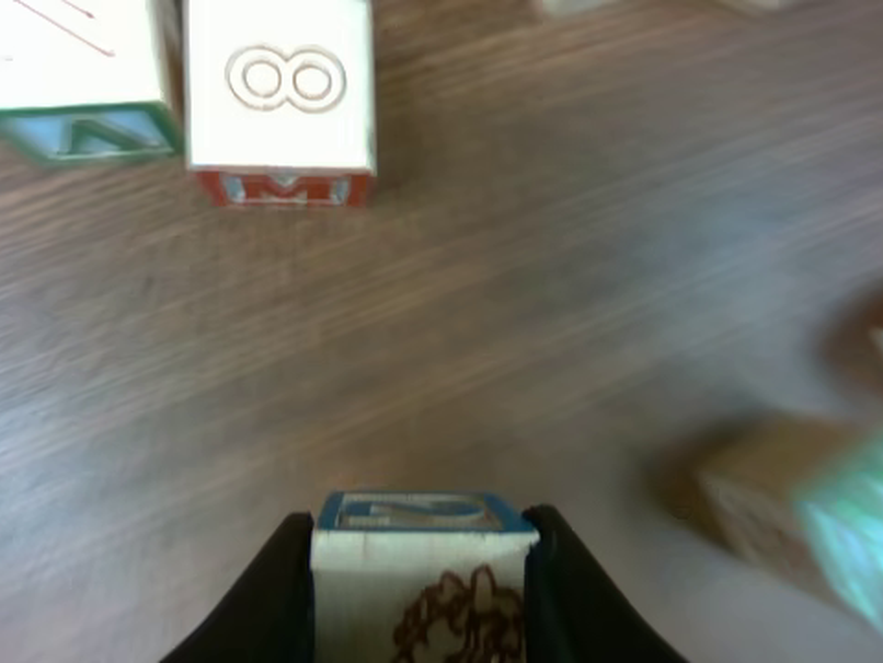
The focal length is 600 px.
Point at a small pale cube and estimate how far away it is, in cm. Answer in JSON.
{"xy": [832, 500], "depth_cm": 11.0}
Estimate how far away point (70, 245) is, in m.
0.11
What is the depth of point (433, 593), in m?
0.07
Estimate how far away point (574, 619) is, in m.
0.06
